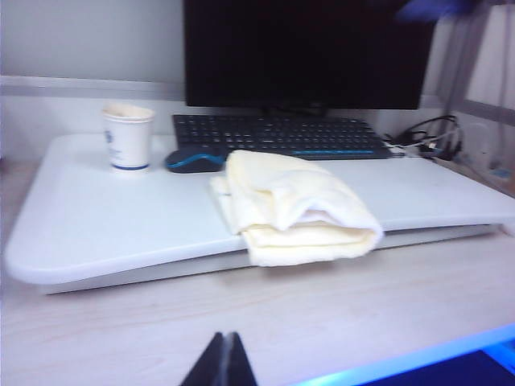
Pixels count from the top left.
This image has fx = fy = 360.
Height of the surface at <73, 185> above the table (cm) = 5.7
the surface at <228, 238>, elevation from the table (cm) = 5.6
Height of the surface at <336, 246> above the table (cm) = 5.3
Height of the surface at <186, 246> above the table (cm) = 5.4
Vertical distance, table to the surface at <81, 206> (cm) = 5.6
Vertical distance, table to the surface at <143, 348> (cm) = 0.0
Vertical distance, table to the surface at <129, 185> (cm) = 5.6
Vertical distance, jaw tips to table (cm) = 19.3
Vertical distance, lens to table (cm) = 26.6
